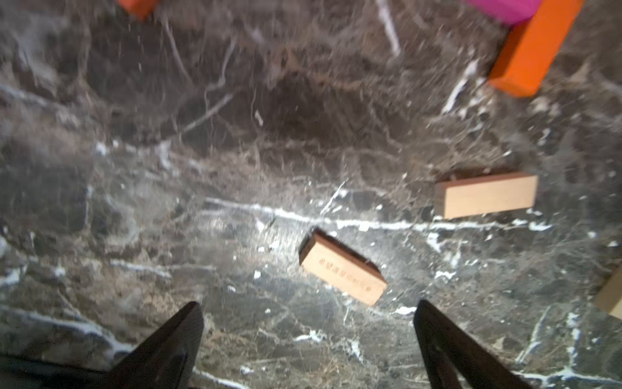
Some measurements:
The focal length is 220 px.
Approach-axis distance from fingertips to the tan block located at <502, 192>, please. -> The fingertips would come level with the tan block located at <502, 192> after a forward move of 90 millimeters.
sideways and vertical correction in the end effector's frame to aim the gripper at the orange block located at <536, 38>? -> The sideways and vertical offset from the gripper's axis to the orange block located at <536, 38> is 156 millimeters right and 107 millimeters up.
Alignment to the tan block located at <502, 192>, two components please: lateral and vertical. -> The horizontal and vertical correction to target the tan block located at <502, 192> is 156 millimeters right and 8 millimeters up.
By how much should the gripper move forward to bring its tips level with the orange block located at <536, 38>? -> The approach-axis offset between the TCP and the orange block located at <536, 38> is 111 millimeters.
